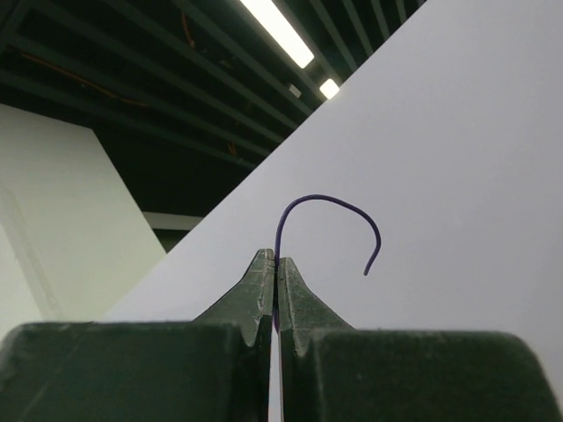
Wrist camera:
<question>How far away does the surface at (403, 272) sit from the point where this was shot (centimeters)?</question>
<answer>Roughly 49.2 cm.</answer>
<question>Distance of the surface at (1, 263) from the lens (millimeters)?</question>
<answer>Roughly 1014 mm.</answer>
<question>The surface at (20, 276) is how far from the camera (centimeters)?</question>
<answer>Roughly 97.5 cm.</answer>
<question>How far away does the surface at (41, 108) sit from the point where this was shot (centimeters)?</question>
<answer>Roughly 155.0 cm.</answer>
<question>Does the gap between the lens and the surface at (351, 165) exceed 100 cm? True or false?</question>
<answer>False.</answer>
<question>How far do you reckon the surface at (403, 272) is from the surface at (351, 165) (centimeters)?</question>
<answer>Roughly 16.1 cm.</answer>
